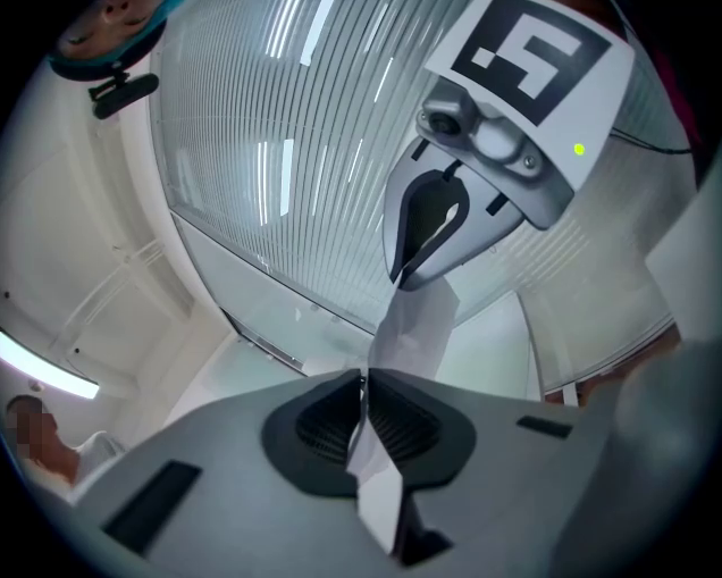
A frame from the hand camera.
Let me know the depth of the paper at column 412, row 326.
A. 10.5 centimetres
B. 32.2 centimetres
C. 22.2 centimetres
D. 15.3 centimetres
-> D
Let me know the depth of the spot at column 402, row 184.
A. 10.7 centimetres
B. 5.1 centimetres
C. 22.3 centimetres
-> A
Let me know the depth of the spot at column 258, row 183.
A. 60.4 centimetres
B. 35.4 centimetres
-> B
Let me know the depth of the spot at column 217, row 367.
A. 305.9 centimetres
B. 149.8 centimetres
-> B
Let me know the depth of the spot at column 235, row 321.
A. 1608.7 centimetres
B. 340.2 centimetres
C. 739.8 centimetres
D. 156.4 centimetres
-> D
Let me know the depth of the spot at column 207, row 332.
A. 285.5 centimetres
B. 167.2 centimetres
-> B
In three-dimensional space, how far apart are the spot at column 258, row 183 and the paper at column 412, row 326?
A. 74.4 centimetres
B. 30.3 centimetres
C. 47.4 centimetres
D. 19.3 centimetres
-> C
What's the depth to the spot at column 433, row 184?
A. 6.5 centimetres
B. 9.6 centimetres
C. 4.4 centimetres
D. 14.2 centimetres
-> B
